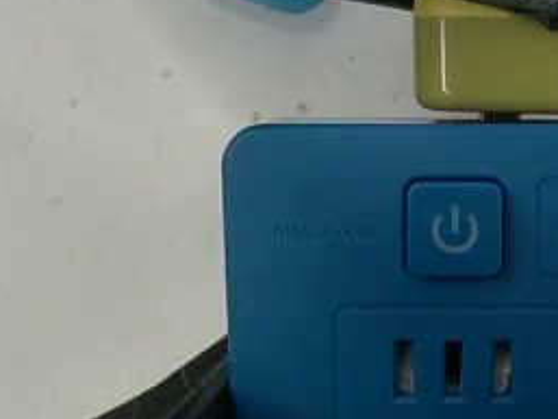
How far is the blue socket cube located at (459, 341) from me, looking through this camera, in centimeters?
10.8 cm

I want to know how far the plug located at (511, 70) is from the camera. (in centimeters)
11.4 cm

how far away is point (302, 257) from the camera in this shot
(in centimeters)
11.0 cm

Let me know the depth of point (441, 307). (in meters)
0.106 m

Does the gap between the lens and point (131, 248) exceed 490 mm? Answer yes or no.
no

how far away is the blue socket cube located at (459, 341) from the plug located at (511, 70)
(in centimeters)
3.8 cm

